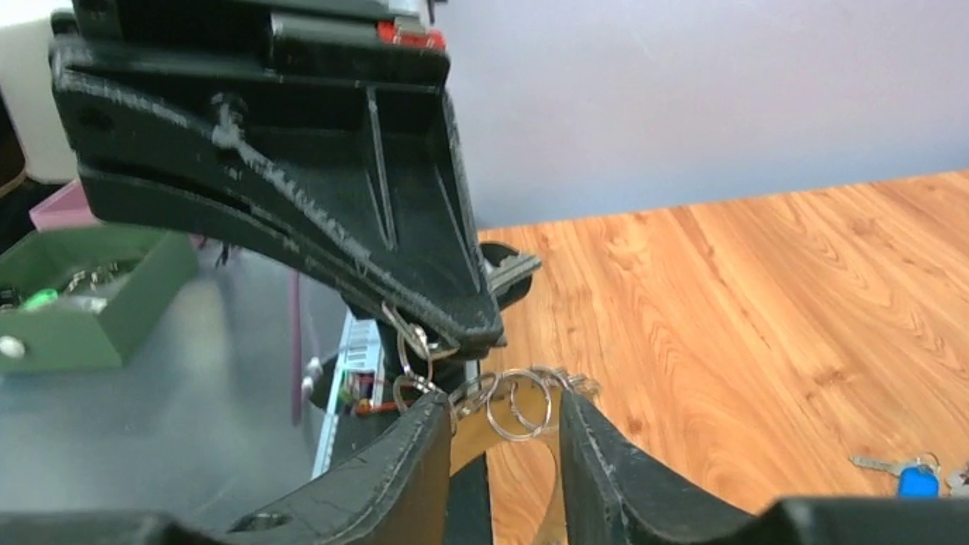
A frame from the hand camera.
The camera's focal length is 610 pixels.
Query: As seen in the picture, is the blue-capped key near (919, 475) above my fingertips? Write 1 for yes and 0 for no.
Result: 0
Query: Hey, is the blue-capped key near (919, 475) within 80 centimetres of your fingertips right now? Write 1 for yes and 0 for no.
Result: 1
